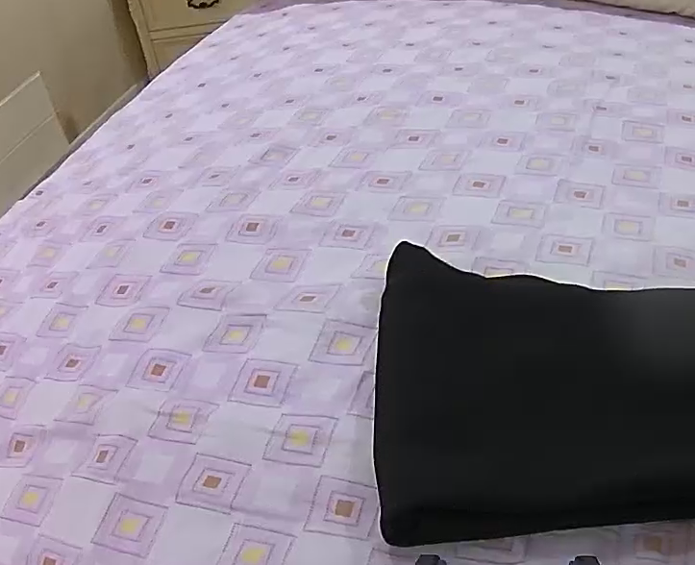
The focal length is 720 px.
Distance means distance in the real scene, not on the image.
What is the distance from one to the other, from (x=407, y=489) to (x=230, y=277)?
0.904 ft

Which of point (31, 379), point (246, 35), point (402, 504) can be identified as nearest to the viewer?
point (402, 504)

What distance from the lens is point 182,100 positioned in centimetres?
91.7

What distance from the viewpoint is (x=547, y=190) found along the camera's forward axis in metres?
0.59

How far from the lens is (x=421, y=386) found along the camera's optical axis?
43.3 centimetres

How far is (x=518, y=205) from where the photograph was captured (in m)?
0.58

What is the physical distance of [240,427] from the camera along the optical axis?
1.506ft

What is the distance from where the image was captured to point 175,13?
5.977 ft

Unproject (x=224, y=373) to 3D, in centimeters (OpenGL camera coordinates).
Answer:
(-8.9, -6.2, -50.1)

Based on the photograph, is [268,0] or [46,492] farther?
[268,0]

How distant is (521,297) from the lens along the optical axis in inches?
18.30

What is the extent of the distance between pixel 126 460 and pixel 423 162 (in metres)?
0.37

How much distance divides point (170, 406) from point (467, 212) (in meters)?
0.28

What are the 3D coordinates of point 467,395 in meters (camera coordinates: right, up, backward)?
(0.073, -0.068, -0.423)

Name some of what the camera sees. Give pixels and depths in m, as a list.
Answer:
- purple patterned bedsheet (130, 366): 0.532 m
- black pants (627, 413): 0.389 m

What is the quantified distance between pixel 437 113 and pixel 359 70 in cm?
17.5

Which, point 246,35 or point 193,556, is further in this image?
point 246,35

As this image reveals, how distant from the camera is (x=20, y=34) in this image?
1.64m
